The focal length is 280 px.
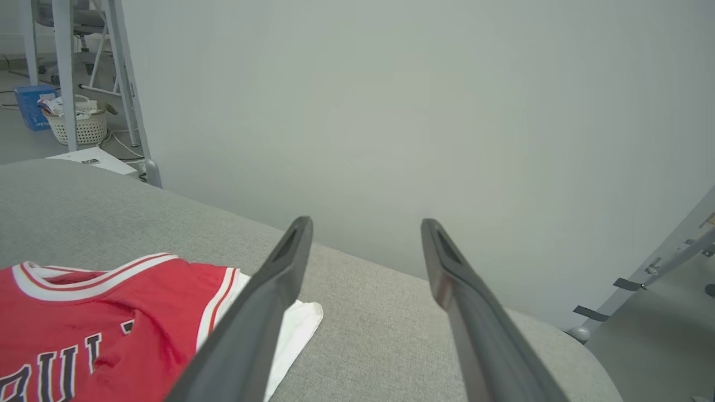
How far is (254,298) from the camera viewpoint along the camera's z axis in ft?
0.222

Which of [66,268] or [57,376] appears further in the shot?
[66,268]

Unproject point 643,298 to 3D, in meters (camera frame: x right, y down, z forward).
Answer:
(1.316, 0.455, 1.187)

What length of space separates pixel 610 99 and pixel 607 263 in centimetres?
30.2

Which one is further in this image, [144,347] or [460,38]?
[460,38]

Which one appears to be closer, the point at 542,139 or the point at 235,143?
the point at 542,139

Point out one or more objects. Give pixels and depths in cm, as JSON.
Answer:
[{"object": "garment", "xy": [112, 301], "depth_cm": 27.5}]

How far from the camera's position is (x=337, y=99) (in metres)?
0.519

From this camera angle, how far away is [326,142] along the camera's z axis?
1.858 ft

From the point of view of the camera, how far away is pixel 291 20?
0.481 metres

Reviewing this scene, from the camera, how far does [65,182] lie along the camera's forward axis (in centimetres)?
45.2

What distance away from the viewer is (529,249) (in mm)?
528

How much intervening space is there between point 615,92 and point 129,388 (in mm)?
650

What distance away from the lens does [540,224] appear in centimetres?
49.9

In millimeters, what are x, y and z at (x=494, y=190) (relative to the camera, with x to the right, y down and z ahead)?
(253, -16, 500)

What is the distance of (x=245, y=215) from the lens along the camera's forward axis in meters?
0.752

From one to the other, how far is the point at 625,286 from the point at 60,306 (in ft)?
2.798

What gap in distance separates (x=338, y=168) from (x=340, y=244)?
0.663 feet
